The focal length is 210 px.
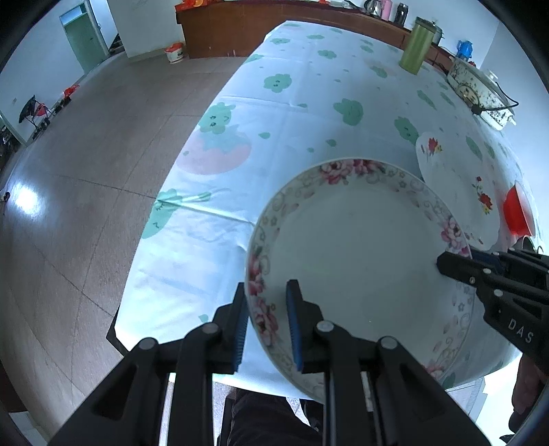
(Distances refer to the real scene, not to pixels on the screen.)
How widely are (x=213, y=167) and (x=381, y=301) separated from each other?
19.8 centimetres

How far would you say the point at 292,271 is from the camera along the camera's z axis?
0.13 meters

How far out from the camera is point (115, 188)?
1.17 metres

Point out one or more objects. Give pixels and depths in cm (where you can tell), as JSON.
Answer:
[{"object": "green thermos", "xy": [417, 46]}, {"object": "red bowl", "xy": [517, 209]}, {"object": "pink-flowered plate", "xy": [360, 251], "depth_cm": 14.1}, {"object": "table", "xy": [309, 85], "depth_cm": 26.4}, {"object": "cooker", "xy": [479, 92]}]

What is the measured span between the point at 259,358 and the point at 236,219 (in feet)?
0.40

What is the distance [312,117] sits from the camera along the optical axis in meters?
0.23

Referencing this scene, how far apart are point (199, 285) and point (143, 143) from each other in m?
1.63

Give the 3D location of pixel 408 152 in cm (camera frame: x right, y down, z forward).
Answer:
(18.7, -11.0, 22.1)

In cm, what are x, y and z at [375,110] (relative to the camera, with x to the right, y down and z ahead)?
(16.1, -18.8, 24.8)

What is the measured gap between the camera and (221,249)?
0.586 feet

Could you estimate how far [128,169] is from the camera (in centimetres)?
122.3

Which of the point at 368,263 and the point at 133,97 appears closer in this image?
the point at 368,263

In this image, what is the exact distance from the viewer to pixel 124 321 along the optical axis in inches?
6.07

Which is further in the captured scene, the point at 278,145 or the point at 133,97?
the point at 133,97

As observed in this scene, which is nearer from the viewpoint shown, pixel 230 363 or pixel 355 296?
pixel 230 363

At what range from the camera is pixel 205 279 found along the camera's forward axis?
17.0cm

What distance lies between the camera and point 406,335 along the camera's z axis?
0.383ft

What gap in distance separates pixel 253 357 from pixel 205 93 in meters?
1.97
